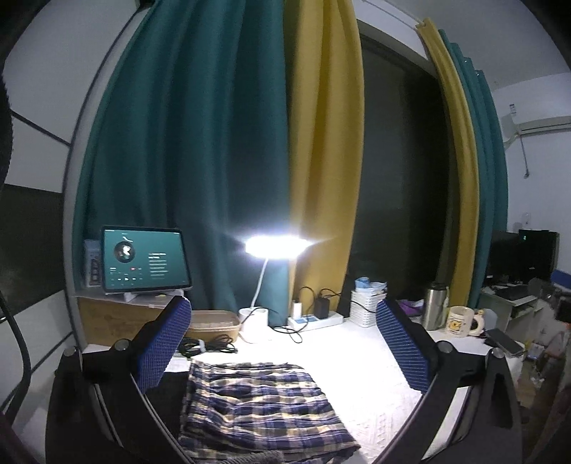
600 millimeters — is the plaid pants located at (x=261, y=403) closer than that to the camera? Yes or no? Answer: Yes
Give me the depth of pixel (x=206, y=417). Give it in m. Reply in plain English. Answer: From where the picture was taken, pixel (x=206, y=417) is about 0.220 meters away.
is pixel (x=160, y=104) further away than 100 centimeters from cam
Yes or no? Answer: No
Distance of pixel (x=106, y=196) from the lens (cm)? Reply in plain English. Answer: The camera is separated from pixel (x=106, y=196) by 47.7 centimeters.
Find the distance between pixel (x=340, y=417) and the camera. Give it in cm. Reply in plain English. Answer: In camera coordinates, pixel (x=340, y=417) has a depth of 28.1 centimeters.
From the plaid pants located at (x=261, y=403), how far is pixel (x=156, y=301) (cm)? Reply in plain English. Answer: The estimated distance from pixel (x=156, y=301) to the plaid pants located at (x=261, y=403) is 31.1 centimeters.
